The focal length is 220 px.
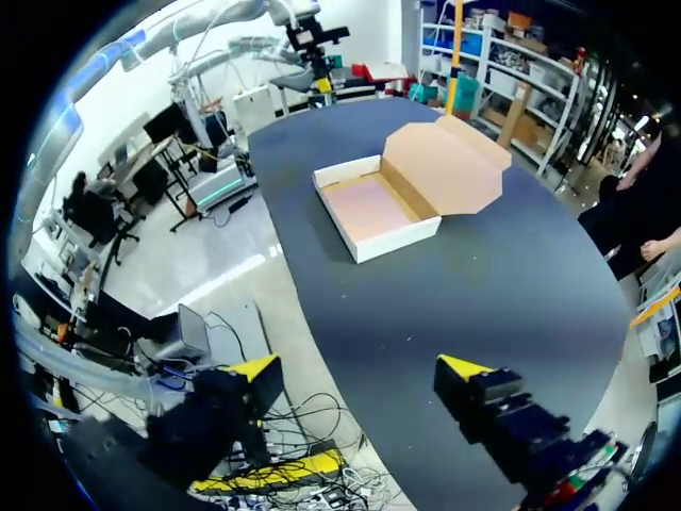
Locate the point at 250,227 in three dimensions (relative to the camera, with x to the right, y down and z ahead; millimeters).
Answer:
(-742, -323, 1426)

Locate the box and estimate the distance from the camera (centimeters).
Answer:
[378,208], 38.2 centimeters

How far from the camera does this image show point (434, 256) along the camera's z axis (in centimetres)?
33.1

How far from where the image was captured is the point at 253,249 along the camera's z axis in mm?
1318

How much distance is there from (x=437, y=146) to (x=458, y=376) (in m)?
0.40

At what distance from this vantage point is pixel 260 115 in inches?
81.25

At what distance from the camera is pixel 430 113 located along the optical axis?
65.5 cm

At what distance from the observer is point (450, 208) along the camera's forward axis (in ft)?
1.01

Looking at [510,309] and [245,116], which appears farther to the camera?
[245,116]

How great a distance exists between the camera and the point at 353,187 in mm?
414

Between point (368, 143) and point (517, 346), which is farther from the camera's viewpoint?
point (368, 143)

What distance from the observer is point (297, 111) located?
2682 mm

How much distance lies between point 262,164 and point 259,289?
82.4 centimetres

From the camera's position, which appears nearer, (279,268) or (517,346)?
(517,346)

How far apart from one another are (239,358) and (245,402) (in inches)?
40.14

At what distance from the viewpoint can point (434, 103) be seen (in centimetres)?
212.2

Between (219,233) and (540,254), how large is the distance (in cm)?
177.6

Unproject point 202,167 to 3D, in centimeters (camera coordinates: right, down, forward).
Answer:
(-122.8, -84.5, 132.8)
